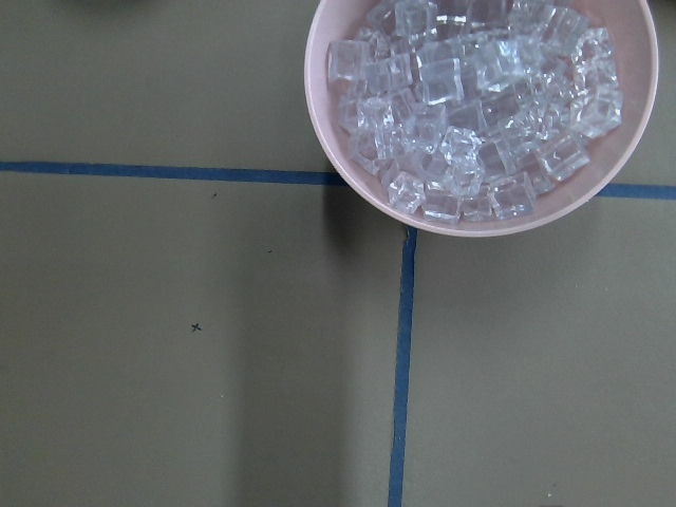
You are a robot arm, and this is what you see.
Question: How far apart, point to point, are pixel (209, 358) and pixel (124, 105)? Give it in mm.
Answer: 225

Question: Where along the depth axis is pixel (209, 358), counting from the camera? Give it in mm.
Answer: 395

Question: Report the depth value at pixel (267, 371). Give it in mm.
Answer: 390

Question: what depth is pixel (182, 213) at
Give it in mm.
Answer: 403

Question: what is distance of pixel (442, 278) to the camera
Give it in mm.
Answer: 379

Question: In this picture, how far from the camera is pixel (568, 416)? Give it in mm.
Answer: 365

